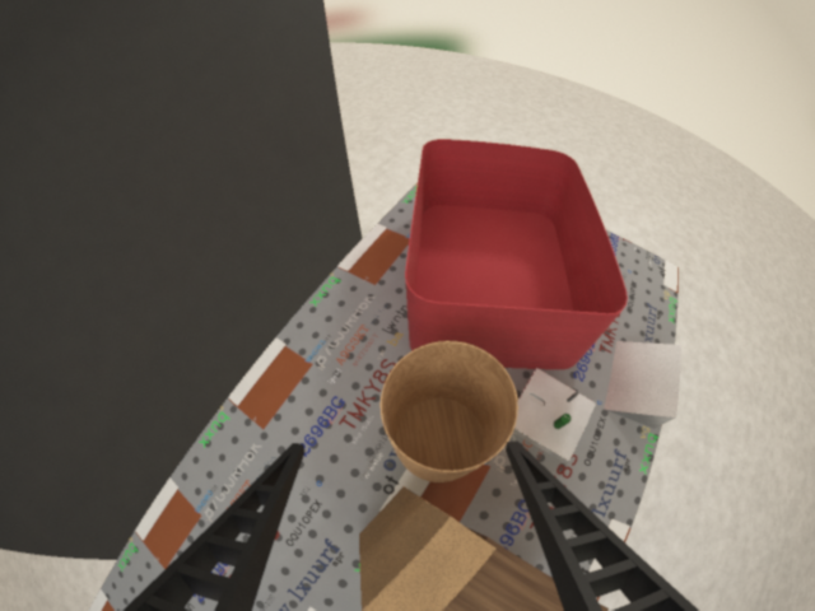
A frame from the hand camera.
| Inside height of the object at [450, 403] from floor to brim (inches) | 5.6 in |
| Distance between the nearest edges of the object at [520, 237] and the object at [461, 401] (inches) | 1.7 in |
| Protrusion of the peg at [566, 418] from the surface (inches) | 1.1 in |
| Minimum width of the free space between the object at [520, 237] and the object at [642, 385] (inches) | 2.0 in |
